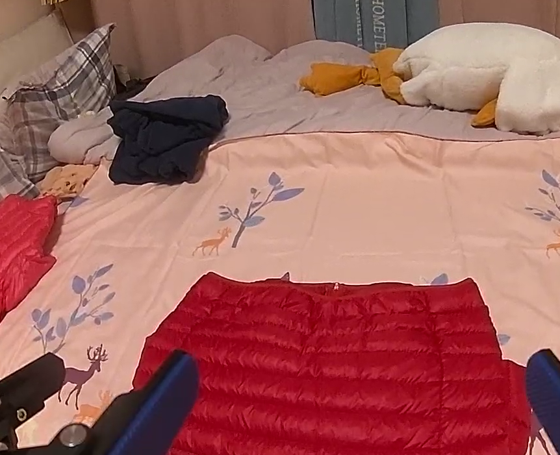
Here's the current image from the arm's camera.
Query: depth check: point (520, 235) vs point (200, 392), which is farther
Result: point (520, 235)
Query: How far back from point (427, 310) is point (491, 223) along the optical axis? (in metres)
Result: 0.190
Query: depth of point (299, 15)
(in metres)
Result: 1.389
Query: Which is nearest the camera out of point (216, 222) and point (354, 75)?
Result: point (216, 222)
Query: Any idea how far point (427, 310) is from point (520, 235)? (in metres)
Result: 0.287
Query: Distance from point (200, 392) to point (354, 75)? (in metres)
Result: 0.981
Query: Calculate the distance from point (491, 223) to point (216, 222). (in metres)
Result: 0.519
